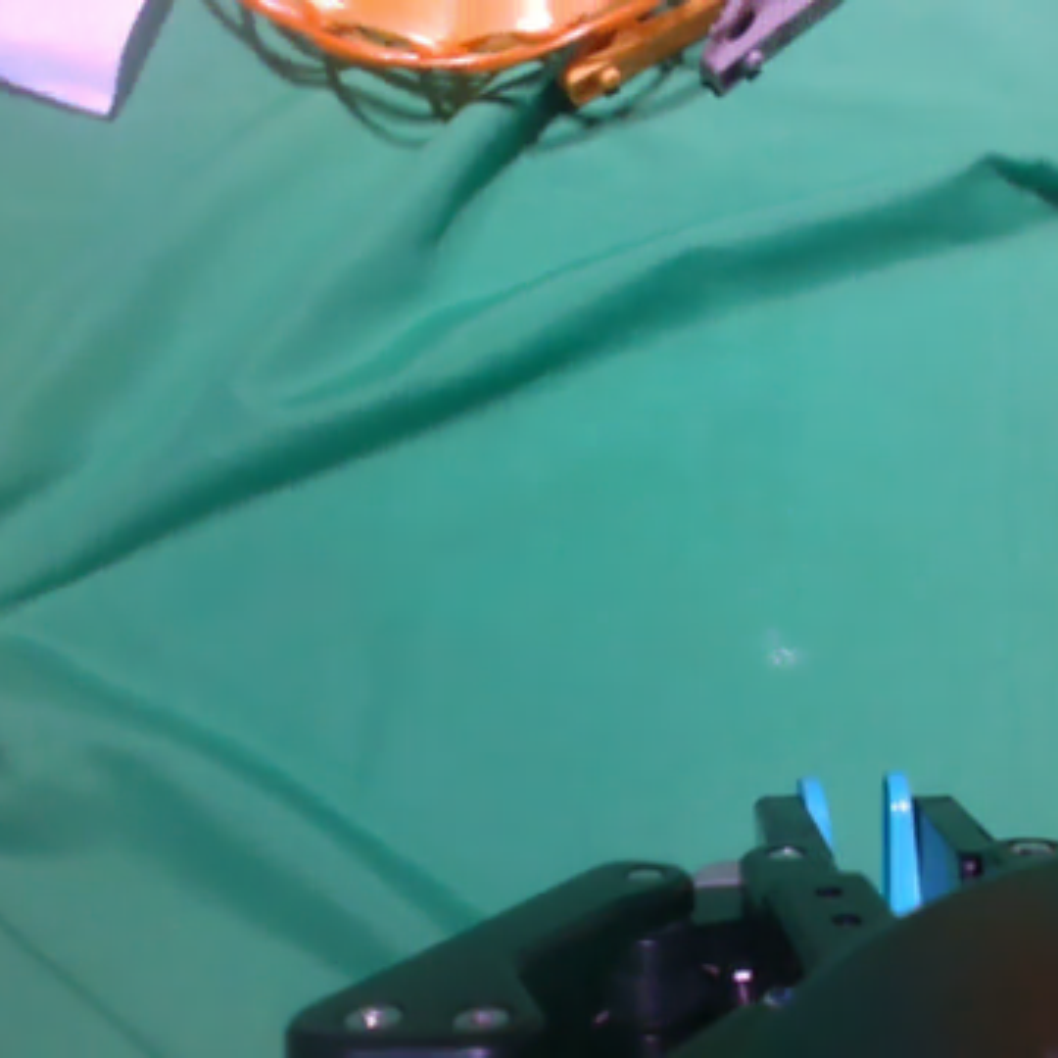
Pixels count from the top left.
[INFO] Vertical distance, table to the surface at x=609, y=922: 22 centimetres
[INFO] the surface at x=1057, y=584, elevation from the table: 0 centimetres
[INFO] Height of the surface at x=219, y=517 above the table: 0 centimetres
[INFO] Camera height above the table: 35 centimetres
